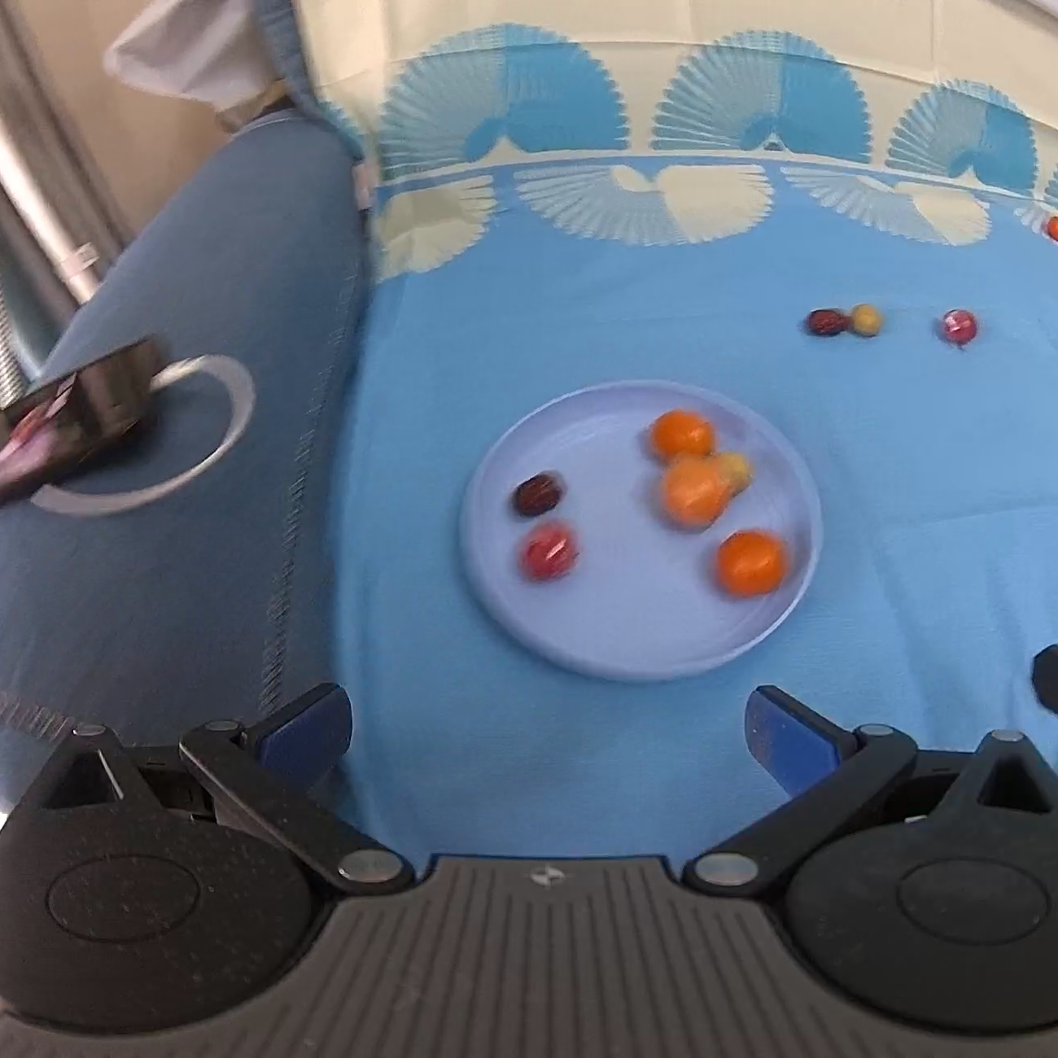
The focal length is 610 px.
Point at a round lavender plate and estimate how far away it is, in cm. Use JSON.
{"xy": [569, 643], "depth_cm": 31.5}
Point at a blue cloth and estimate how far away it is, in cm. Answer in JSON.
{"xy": [935, 504], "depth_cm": 34.0}
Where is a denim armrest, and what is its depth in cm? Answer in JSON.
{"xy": [162, 570], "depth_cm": 22.6}
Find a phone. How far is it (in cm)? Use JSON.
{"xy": [40, 431], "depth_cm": 21.8}
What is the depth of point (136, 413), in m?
0.220
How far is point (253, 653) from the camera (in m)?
0.265
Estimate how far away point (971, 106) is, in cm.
47.0
